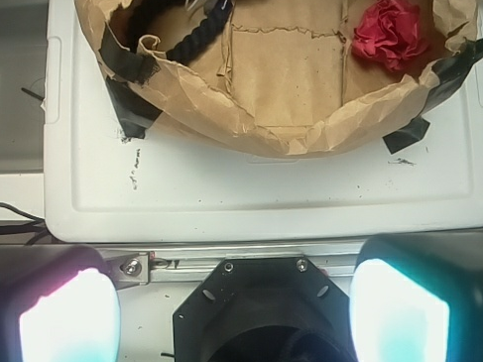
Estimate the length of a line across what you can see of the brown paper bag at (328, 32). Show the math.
True size ≈ 22.7 cm
Edge pixels: (84, 32), (475, 32)
Apparent size = 475 - 84 = 391 px
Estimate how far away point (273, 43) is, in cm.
30.0
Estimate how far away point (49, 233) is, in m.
0.31
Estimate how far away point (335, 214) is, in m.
0.28
